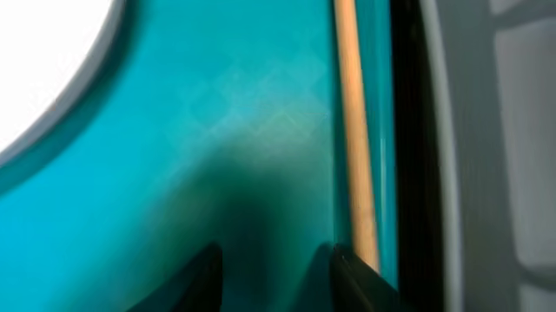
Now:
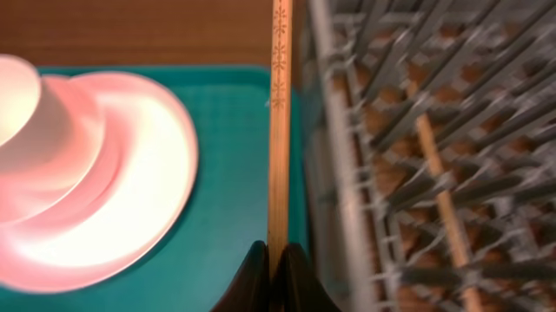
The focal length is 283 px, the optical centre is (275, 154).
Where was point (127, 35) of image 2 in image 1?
out of view
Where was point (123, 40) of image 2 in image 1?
out of view
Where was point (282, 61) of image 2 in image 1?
moved
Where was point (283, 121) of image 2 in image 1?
moved
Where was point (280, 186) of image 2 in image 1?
moved
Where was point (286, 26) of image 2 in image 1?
moved
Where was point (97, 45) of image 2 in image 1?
out of view
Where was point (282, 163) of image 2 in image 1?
moved
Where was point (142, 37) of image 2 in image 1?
out of view
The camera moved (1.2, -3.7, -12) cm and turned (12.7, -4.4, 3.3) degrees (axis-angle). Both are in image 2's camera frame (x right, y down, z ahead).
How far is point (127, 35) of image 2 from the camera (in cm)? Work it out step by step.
Same point in image 1: out of view, so can't triangulate
Depth by eye: about 30.2 cm
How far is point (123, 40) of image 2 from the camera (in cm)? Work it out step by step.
Same point in image 1: out of view, so can't triangulate
Depth by eye: about 29.9 cm
